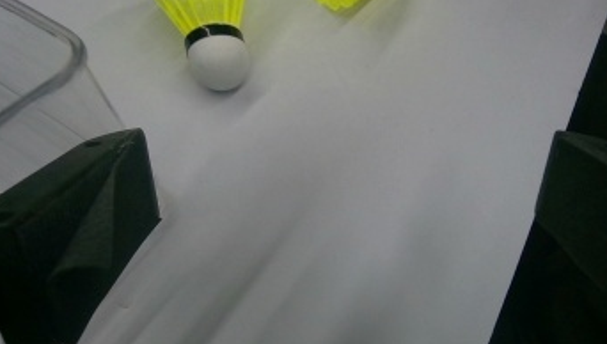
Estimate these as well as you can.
nearer item, the spot at (556, 31) vs the spot at (346, 229):
The spot at (346, 229)
measured depth of the spot at (135, 300):
0.14 meters
distance between the spot at (348, 139) and the spot at (235, 25):
0.07 meters
viewer distance to the spot at (348, 139):
0.17 meters
camera-to-spot at (286, 126) distance:
0.18 meters
